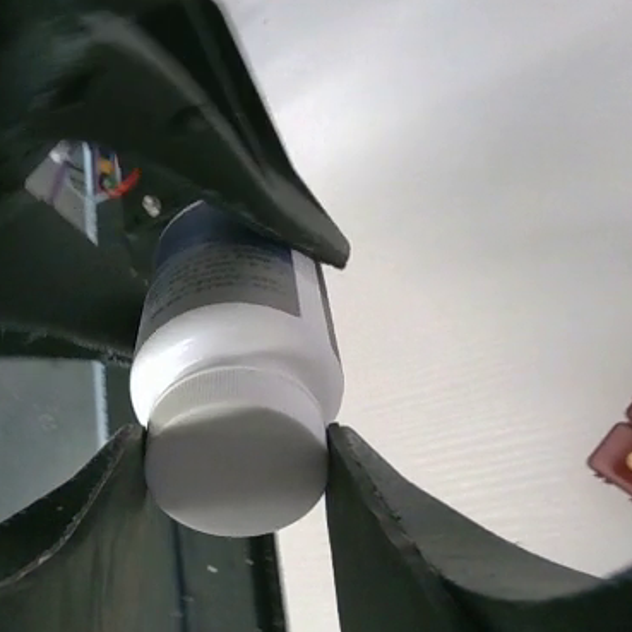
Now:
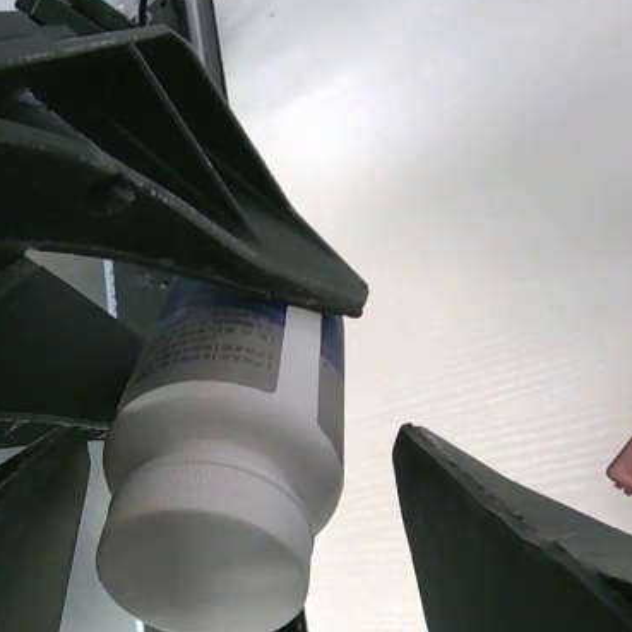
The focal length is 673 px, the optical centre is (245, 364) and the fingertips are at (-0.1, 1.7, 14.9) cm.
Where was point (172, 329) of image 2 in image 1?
[194, 261]
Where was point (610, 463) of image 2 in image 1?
[591, 454]
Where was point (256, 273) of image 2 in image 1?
[275, 215]
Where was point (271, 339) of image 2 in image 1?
[286, 274]
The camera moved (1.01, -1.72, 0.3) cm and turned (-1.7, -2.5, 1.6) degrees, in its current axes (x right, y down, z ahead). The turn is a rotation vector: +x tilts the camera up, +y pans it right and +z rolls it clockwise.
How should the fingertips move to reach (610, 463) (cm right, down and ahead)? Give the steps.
Same point in image 1: (591, 454)
Lens distortion: small
Corrected for the turn = (591, 454) rotated by (1.7, 2.5, -1.6) degrees = (630, 425)
Disparity in y = 425 - 463 = -38 px
Pixels from centre = 425 - 364 = 61 px
Depth = (focal length × move down - pixels from centre × move ahead) / disparity = (673 × (-1.72) - 61 × 0.3) / (-38) = (-1157.56 - 18.3) / (-38) = -1175.86 / (-38) = 30.9 cm
Right of the camera ≈ 17.0 cm
Down from the camera ≈ 4.6 cm
Offset = (right, down, depth) - fingertips = (17.0, 4.6, 30.9) - (-0.1, 1.7, 14.9) = (17.1, 2.9, 16.0) cm
Would closing now pinch that exact spot? no
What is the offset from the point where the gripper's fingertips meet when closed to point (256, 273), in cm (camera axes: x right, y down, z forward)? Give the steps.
Same point in image 1: (275, 215)
Lens distortion: small
Corrected for the turn = (275, 215) rotated by (1.7, 2.5, -1.6) degrees = (300, 192)
Disparity in y = 192 - 273 = -81 px
Pixels from centre = 192 - 364 = -172 px
Depth = (focal length × move down - pixels from centre × move ahead) / disparity = (673 × (-1.72) - (-172) × 0.3) / (-81) = (-1157.56 - (-51.6)) / (-81) = -1105.96 / (-81) = 13.7 cm
Right of the camera = (x - centre x) × depth / focal length = (256 - 245) × 13.7 / 673 = 0.2 cm
Down from the camera = (y - centre y) × depth / focal length = (273 - 364) × 13.7 / 673 = -1.9 cm
Offset = (right, down, depth) - fingertips = (0.2, -1.9, 13.7) - (-0.1, 1.7, 14.9) = (0.3, -3.6, -1.2) cm
Would closing now pinch that exact spot? no
